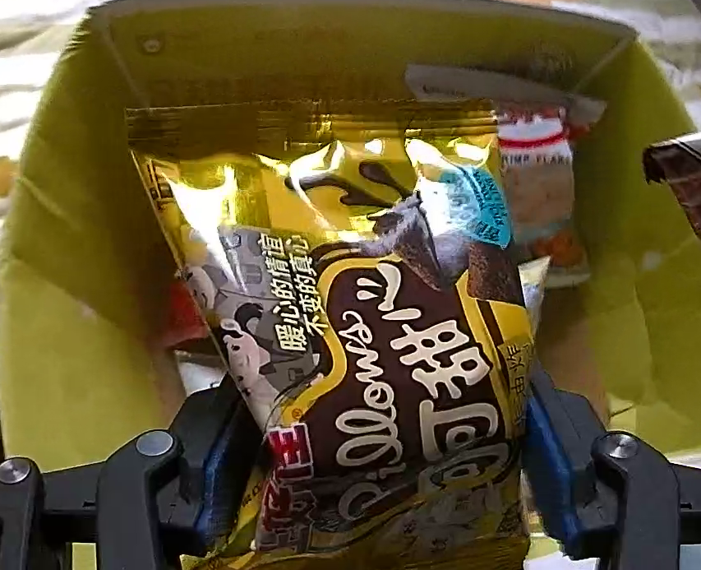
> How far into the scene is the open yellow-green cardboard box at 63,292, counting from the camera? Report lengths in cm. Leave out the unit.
18.1
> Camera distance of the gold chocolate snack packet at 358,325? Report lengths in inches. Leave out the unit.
3.7
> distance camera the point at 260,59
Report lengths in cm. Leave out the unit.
23.3
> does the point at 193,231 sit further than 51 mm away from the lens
Yes
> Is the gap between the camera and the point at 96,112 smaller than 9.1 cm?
No
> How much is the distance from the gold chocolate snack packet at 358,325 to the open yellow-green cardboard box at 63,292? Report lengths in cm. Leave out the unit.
14.5
